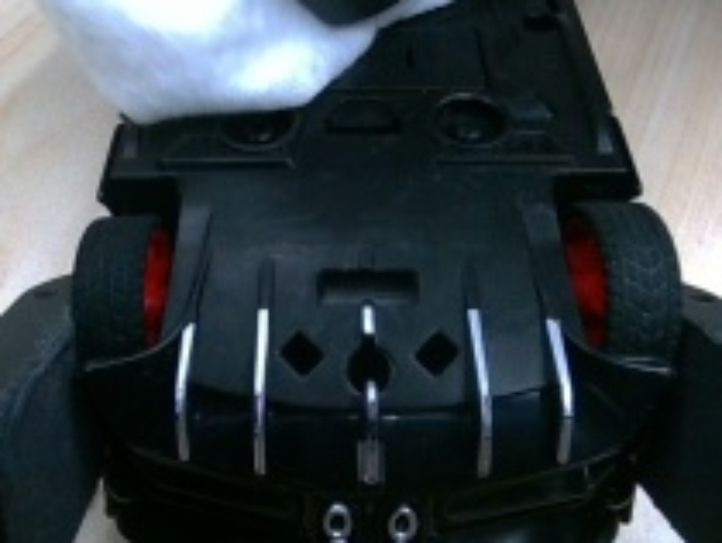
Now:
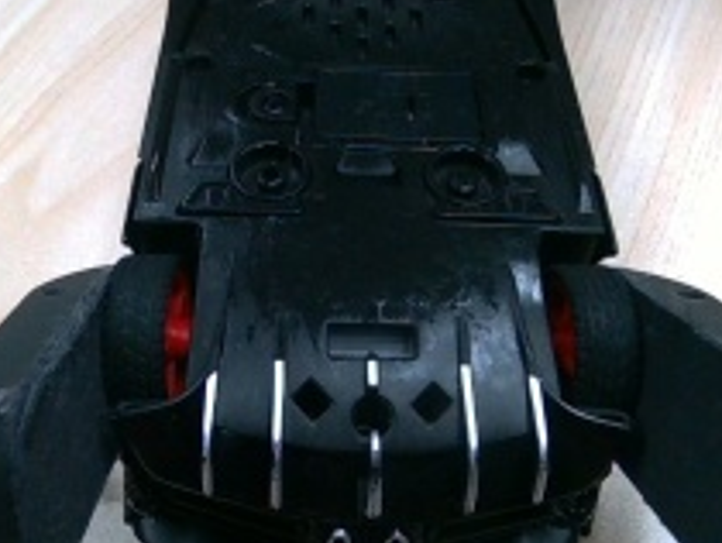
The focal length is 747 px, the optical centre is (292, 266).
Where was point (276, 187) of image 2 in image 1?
moved
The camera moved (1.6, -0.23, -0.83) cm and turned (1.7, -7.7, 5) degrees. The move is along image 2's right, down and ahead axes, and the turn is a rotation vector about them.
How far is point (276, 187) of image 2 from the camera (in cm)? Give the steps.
Same point in image 1: it moved, so can't triangulate
Depth by eye ≈ 9.2 cm
